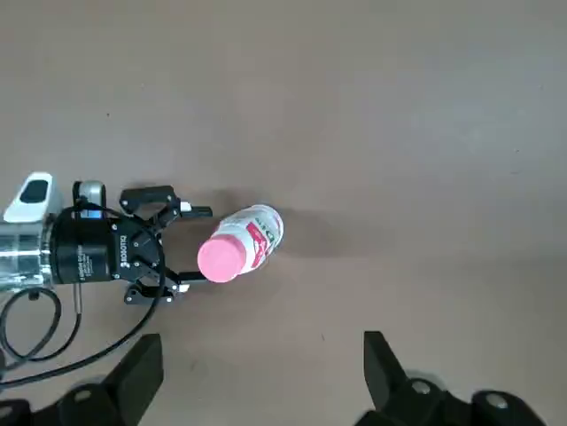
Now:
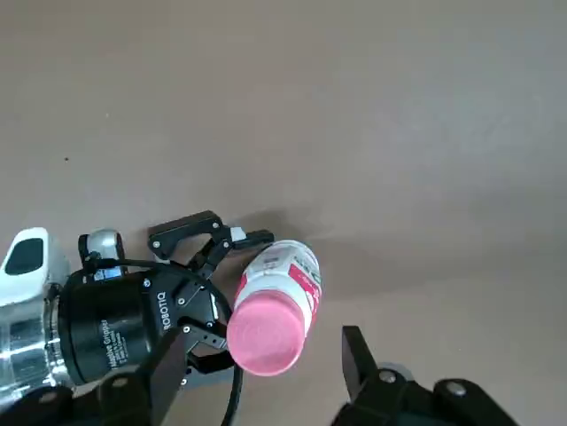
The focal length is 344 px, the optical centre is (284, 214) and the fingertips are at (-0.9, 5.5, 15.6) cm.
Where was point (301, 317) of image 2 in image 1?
[243, 256]
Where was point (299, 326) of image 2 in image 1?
[239, 261]
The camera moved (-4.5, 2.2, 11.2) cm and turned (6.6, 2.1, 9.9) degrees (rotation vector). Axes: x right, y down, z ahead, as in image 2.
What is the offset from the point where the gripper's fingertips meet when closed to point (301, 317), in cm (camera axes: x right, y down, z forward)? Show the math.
Match in image 1: (243, 256)
Lens distortion: small
With the camera's turn undone = (243, 256) rotated by (-6.6, -2.1, -9.9) degrees = (241, 305)
Parallax in x = 241 − 301 = -60 px
Pixels from centre = 241 − 284 = -43 px
Depth = (focal length × move right − pixels from centre × move ahead) ÷ parallax = (344 × (-4.5) − (-43) × 11.2) ÷ (-60) = (-1548 − (-481.6)) ÷ (-60) = -1066.4 ÷ (-60) = 17.8 cm
Right of the camera = (x − centre x) × depth ÷ focal length = (301 − 284) × 17.8 ÷ 344 = 0.9 cm
Down from the camera = (y − centre y) × depth ÷ focal length = (317 − 214) × 17.8 ÷ 344 = 5.3 cm
From the fingertips = (right, down, depth) − fingertips = (0.9, 5.3, 17.8) − (-0.9, 5.5, 15.6) = (1.8, -0.2, 2.2) cm
Would the fingertips close on that exact spot? no
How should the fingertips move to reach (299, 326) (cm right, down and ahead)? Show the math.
Match in image 1: (239, 261)
Lens distortion: small
With the camera's turn undone = (239, 261) rotated by (-6.6, -2.1, -9.9) degrees = (237, 311)
Parallax in x = 237 − 299 = -62 px
Pixels from centre = 237 − 284 = -47 px
Depth = (focal length × move right − pixels from centre × move ahead) ÷ parallax = (344 × (-4.5) − (-47) × 11.2) ÷ (-62) = (-1548 − (-526.4)) ÷ (-62) = -1021.6 ÷ (-62) = 16.5 cm
Right of the camera = (x − centre x) × depth ÷ focal length = (299 − 284) × 16.5 ÷ 344 = 0.7 cm
Down from the camera = (y − centre y) × depth ÷ focal length = (326 − 214) × 16.5 ÷ 344 = 5.4 cm
From the fingertips = (right, down, depth) − fingertips = (0.7, 5.4, 16.5) − (-0.9, 5.5, 15.6) = (1.6, -0.1, 0.9) cm
Would the fingertips close on that exact spot? maybe
